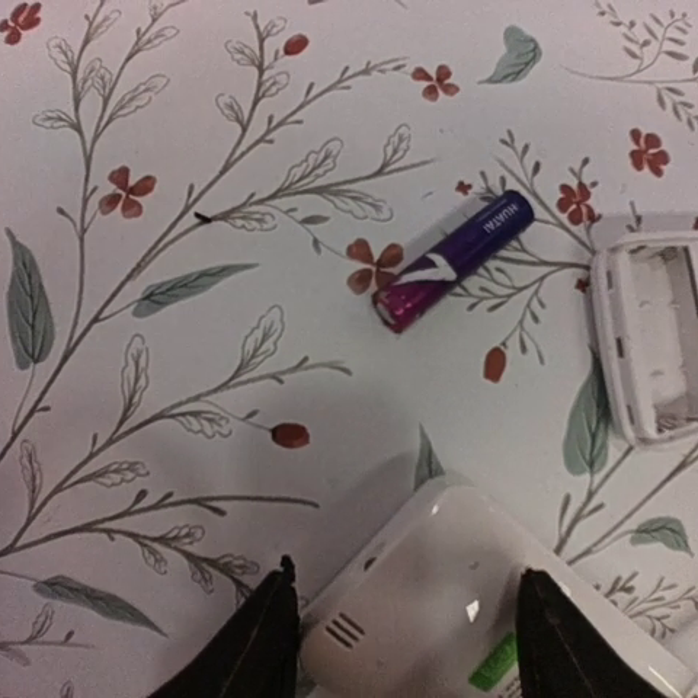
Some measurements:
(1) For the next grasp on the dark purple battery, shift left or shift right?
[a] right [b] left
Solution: a
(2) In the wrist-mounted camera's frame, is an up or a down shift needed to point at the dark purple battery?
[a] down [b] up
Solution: b
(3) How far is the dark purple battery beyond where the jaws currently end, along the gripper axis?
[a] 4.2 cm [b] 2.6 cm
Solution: a
